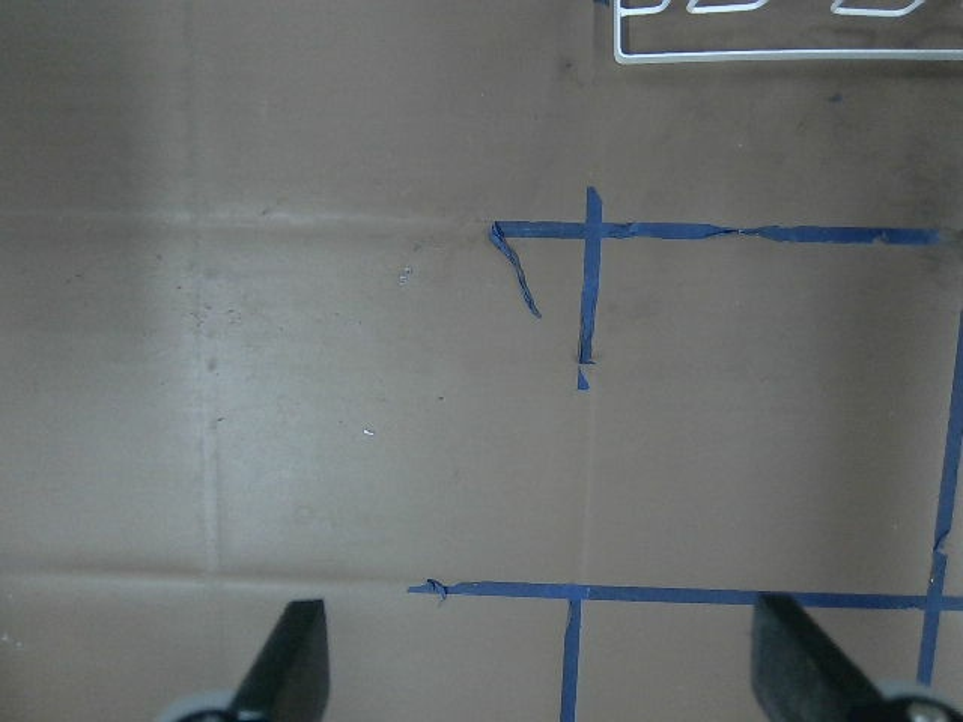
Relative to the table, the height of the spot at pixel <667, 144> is 0 centimeters.
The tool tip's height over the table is 30 centimeters.
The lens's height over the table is 45 centimeters.
